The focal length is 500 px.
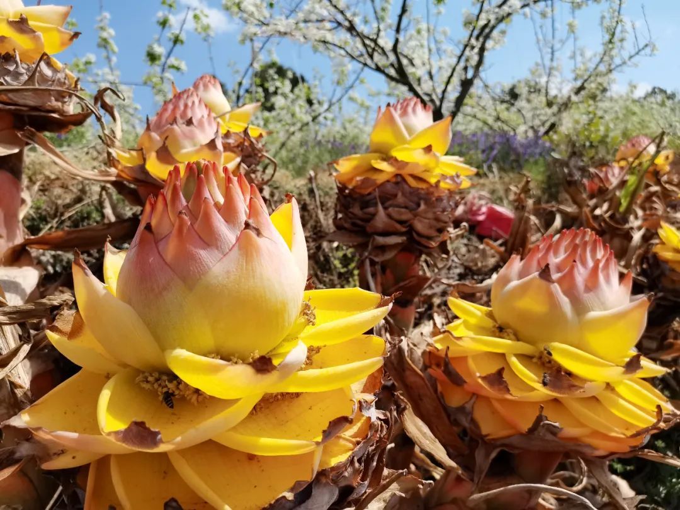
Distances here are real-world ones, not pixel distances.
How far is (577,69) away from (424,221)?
21.9 feet

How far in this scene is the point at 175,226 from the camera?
415 millimetres

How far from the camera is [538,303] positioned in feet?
2.20

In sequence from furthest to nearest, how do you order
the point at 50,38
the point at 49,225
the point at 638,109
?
1. the point at 638,109
2. the point at 49,225
3. the point at 50,38

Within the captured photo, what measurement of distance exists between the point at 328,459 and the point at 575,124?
3.55 metres

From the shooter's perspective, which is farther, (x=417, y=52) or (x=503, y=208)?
(x=417, y=52)

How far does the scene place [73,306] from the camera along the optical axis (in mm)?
759

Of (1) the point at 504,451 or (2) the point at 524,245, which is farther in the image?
(2) the point at 524,245

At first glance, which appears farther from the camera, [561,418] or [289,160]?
[289,160]

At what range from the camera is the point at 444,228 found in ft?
4.08

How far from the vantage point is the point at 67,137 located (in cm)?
373

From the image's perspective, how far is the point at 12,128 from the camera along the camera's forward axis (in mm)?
772

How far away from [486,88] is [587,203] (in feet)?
18.4

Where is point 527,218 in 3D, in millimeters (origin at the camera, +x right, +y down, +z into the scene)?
(508, -100, 1353)

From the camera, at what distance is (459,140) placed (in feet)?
18.7

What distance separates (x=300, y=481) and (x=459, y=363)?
14.8 inches

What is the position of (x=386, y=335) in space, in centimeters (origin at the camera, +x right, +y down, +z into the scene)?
(7, 12, 74)

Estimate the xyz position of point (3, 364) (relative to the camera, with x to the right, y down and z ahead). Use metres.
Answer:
(-0.37, 0.12, 0.55)

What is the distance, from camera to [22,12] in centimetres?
74

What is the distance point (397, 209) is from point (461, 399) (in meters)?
0.58

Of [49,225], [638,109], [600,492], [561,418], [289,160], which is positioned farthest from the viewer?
[289,160]

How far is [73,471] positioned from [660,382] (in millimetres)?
1366

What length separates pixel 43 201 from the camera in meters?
1.42
